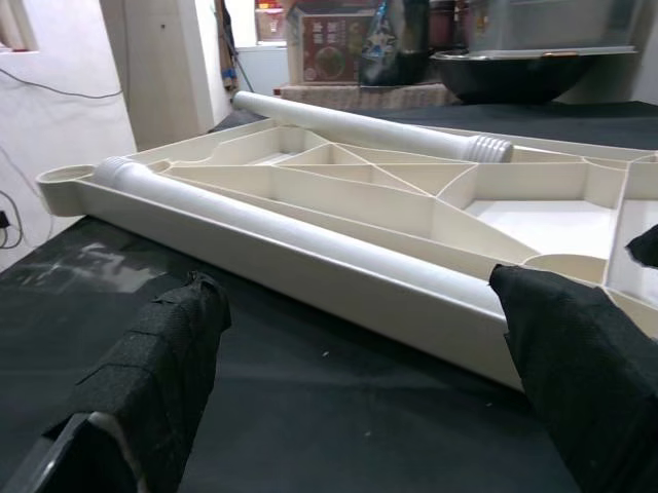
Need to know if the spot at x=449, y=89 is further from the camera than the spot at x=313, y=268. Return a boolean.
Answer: true
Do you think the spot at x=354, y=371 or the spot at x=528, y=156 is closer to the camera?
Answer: the spot at x=354, y=371
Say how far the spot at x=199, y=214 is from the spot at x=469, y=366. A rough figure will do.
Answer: 7 inches
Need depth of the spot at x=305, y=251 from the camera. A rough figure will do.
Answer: 8 inches
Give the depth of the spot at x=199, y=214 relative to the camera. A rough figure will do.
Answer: 10 inches
